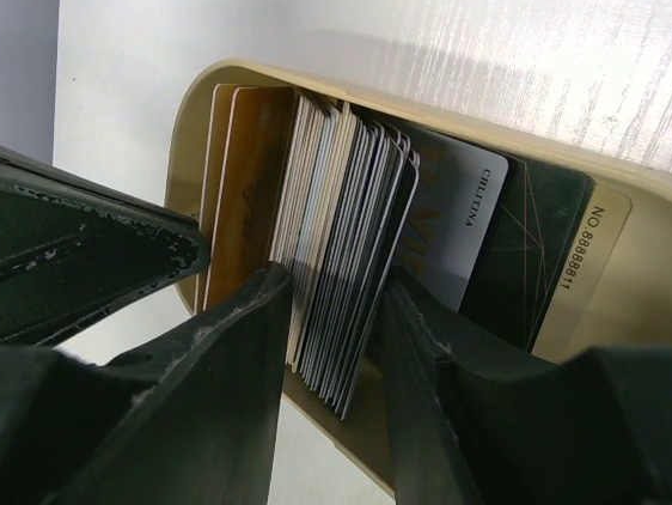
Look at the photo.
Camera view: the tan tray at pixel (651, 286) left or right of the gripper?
right
